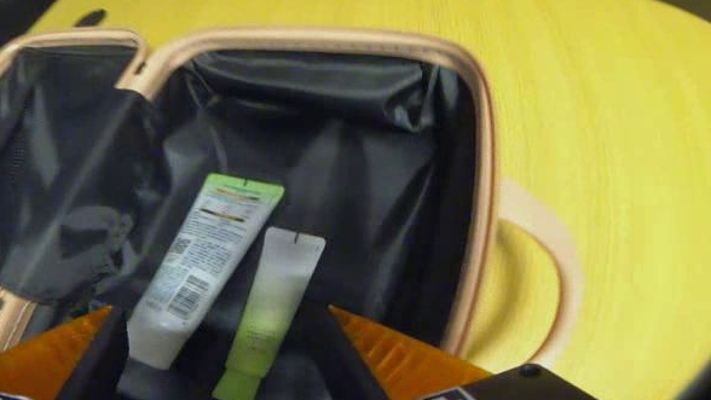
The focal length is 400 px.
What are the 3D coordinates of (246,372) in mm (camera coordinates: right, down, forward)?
(-51, 111, 193)

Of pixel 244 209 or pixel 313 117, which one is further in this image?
pixel 313 117

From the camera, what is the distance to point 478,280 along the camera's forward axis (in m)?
0.164

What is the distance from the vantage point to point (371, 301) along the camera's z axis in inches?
8.54

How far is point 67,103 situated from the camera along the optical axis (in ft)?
0.758

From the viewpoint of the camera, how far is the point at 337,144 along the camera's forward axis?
0.265 m

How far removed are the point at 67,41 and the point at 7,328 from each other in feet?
0.929

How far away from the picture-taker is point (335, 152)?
0.862 feet

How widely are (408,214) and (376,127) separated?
0.072 metres

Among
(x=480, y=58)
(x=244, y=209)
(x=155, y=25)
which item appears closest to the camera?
(x=244, y=209)

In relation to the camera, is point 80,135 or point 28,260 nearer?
point 28,260

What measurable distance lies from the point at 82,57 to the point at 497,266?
1.196 feet

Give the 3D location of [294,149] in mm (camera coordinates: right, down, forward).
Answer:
(-42, -40, 265)

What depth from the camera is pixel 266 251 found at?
0.751ft

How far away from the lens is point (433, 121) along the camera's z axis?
0.251m

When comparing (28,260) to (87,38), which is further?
(87,38)

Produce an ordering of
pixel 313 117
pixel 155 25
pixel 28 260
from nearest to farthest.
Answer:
pixel 28 260, pixel 313 117, pixel 155 25

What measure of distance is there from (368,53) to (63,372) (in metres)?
0.241

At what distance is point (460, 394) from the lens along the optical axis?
0.087m

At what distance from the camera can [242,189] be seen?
25.0cm

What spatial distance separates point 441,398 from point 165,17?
0.458 m

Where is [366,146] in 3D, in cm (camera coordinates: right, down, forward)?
(0.8, -4.0, 26.2)

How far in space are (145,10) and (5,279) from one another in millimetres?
390
